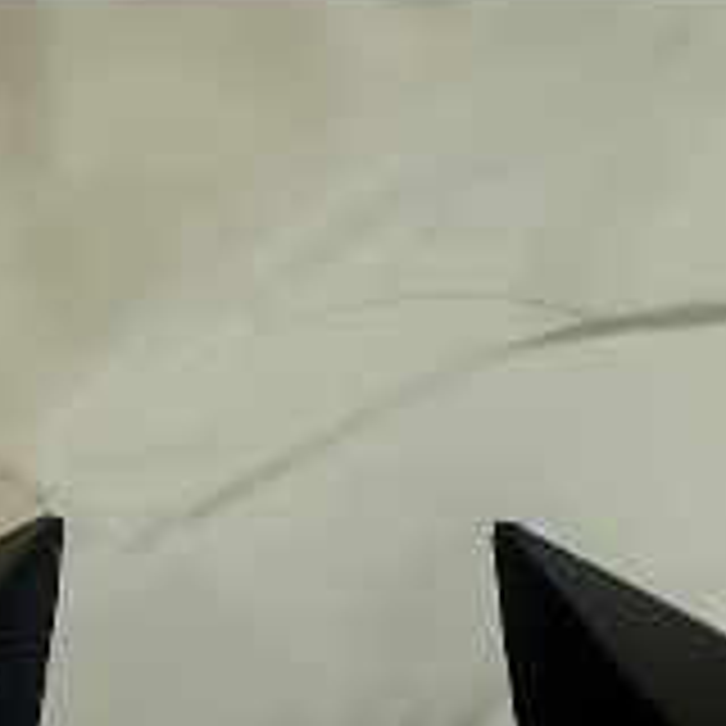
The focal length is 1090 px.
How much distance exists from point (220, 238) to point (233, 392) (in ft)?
0.128

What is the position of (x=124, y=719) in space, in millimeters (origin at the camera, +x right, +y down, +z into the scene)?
(-61, 92, 276)

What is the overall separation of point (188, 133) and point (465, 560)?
0.533 feet

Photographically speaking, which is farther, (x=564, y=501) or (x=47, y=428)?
(x=564, y=501)

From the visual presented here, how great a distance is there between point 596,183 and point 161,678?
0.575 feet

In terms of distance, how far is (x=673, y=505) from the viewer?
0.381m

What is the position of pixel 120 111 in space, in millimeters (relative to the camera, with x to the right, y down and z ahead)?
(-49, -50, 217)

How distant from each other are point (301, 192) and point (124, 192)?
0.043 meters

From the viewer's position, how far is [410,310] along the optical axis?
281 millimetres

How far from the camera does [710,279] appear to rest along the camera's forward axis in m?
0.345

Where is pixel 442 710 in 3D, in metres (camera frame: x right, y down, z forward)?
(0.025, 0.111, 0.349)

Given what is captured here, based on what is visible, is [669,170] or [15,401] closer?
[15,401]

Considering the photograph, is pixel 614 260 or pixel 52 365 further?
pixel 614 260

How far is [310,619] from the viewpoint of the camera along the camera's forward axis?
0.301 metres

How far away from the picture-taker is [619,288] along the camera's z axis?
32.3cm

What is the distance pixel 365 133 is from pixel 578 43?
0.065m

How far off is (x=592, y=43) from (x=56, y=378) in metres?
0.157

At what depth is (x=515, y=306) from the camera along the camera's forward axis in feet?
0.989

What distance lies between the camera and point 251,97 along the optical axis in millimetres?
233

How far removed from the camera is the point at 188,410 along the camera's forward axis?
25.3 centimetres

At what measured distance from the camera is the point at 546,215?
0.966 feet
